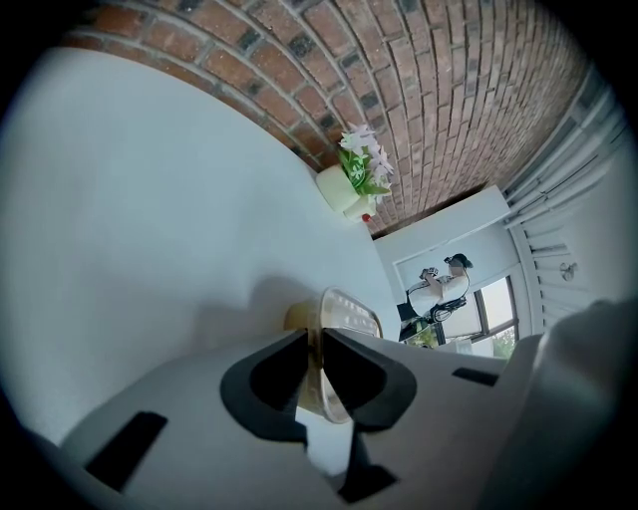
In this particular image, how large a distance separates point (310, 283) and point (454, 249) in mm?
2475

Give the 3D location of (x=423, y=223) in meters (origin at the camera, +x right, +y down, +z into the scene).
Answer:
(0.854, -0.259, 1.053)

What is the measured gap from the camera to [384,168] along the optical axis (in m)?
0.320

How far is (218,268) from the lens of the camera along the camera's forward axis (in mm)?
108

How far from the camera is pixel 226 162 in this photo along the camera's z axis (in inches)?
5.86

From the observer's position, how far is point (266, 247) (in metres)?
0.159

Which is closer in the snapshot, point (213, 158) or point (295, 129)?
point (213, 158)

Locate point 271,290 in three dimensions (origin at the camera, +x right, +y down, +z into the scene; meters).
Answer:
(-0.044, 0.034, 0.142)

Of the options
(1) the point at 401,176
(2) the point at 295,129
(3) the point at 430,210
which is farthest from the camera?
(3) the point at 430,210

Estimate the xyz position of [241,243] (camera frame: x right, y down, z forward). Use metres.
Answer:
(-0.071, -0.012, 0.134)

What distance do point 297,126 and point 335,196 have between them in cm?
19.2

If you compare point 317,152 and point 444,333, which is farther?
point 444,333

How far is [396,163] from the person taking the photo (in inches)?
19.09

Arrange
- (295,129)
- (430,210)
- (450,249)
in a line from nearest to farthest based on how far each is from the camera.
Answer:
(295,129)
(430,210)
(450,249)

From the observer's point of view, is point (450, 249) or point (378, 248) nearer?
point (378, 248)

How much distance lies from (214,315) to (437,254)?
2.501 meters

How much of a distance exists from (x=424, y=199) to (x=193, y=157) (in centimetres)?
117.3

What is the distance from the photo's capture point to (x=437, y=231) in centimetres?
98.9

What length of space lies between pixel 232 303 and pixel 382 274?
2.046 ft

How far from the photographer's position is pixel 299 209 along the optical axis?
248mm

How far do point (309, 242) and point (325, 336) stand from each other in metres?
0.158

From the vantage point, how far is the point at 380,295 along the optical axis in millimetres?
475

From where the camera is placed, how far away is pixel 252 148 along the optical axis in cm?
19.8
